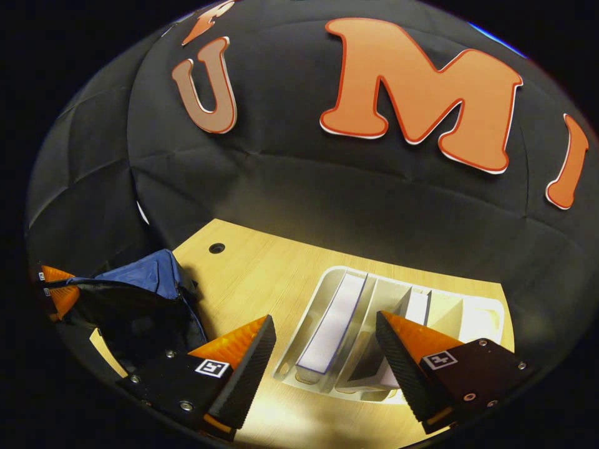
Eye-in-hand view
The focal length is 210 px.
**Question:** What's the distance to point [450, 250] from the camera position?
**Answer:** 41.1 cm

**Question:** Distance of point [194, 226] from the lens?
**Answer:** 68.0 cm

**Question:** In the actual world, point [285, 343] is how far from point [165, 262]?
**Answer:** 33.5 cm

**Question:** Find the depth of point [394, 277].
**Answer:** 49.8 cm

